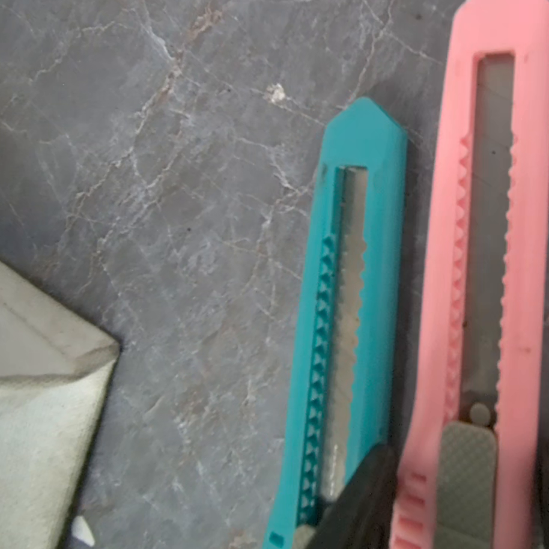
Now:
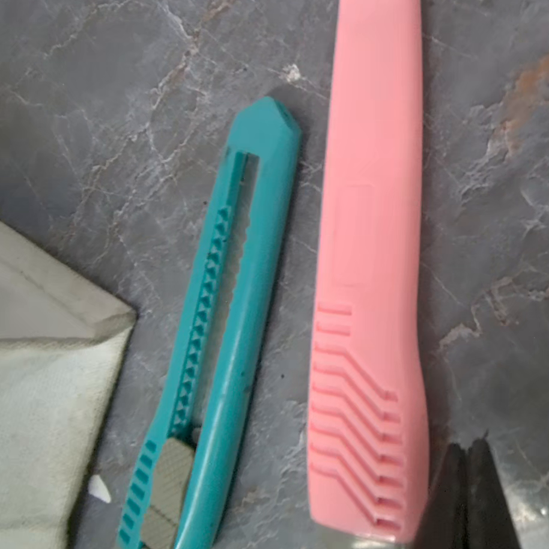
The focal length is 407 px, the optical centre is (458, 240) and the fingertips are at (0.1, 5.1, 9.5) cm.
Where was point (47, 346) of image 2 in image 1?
[23, 385]
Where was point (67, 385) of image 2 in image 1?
[47, 423]
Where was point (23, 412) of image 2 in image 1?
[1, 453]
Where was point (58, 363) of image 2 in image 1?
[37, 401]
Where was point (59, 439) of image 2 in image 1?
[39, 480]
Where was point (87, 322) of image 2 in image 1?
[69, 356]
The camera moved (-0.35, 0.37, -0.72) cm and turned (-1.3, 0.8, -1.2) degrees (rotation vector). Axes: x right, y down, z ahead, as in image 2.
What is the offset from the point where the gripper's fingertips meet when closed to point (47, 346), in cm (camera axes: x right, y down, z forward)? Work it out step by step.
In image 1: (23, 385)
Lens distortion: small
Corrected for the turn = (23, 385) rotated by (1.3, -0.8, 1.2) degrees = (11, 368)
Parallax in x = 11 - 47 = -36 px
Pixels from centre = 11 - 458 = -447 px
Depth = (focal length * move right - pixels from centre * move ahead) / parallax = (407 * (-0.35) - (-447) * (-0.72)) / (-36) = (-142.45 - 321.84) / (-36) = -464.29 / (-36) = 12.9 cm
Right of the camera ≈ -13.1 cm
Down from the camera ≈ 3.2 cm
From the fingertips = (right, down, depth) - fingertips = (-13.1, 3.2, 12.9) - (0.1, 5.1, 9.5) = (-13.2, -1.9, 3.4) cm
Would the fingertips close on that exact spot? no
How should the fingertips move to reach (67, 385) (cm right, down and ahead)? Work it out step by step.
In image 1: (47, 423)
Lens distortion: small
Corrected for the turn = (47, 423) rotated by (1.3, -0.8, 1.2) degrees = (36, 406)
Parallax in x = 36 - 67 = -31 px
Pixels from centre = 36 - 458 = -422 px
Depth = (focal length * move right - pixels from centre * move ahead) / parallax = (407 * (-0.35) - (-422) * (-0.72)) / (-31) = (-142.45 - 303.84) / (-31) = -446.29 / (-31) = 14.4 cm
Right of the camera ≈ -13.9 cm
Down from the camera ≈ 4.8 cm
From the fingertips = (right, down, depth) - fingertips = (-13.9, 4.8, 14.4) - (0.1, 5.1, 9.5) = (-14.0, -0.3, 4.9) cm
Would the fingertips close on that exact spot? no
